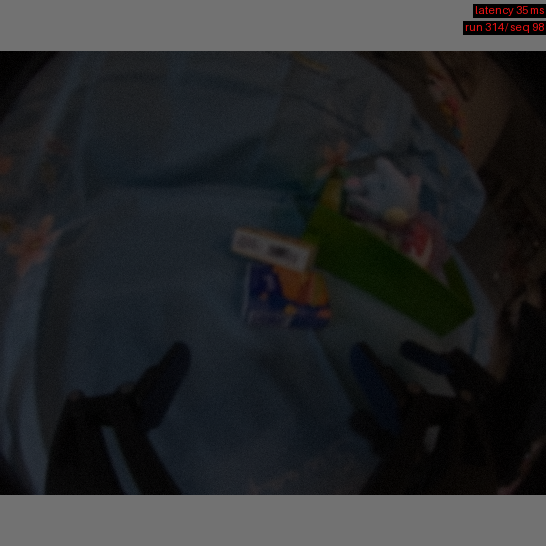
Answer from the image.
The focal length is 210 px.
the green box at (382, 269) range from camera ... 20.7 centimeters
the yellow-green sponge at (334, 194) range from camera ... 23.7 centimeters
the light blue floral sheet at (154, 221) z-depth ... 21.6 centimeters
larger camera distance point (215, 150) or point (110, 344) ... point (215, 150)
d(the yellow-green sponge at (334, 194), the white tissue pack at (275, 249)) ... 12.5 centimeters
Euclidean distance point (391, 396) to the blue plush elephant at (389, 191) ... 22.6 centimeters
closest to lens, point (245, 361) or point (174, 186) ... point (245, 361)
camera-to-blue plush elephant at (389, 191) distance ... 20.2 centimeters
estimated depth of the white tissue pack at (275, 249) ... 18.0 centimeters
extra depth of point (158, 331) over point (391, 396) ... 8.3 centimeters
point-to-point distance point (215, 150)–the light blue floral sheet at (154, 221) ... 12.1 centimeters
